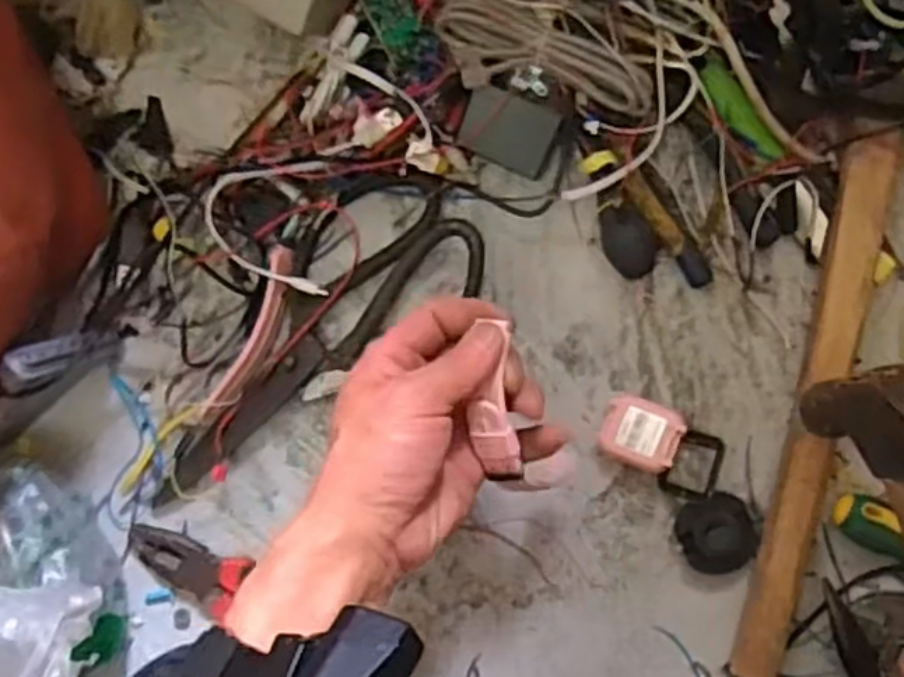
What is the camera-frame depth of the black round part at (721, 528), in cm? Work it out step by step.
Opposite edges: (672, 533), (760, 533)
Physical span parallel to the image plane: about 5.4 cm
Span in the image = 760 - 672 = 88 px
Focal length: about 910 px
Distance from the camera = focal length * physical span / span in the image = 910 * 5.4 / 88 = 55.8 cm
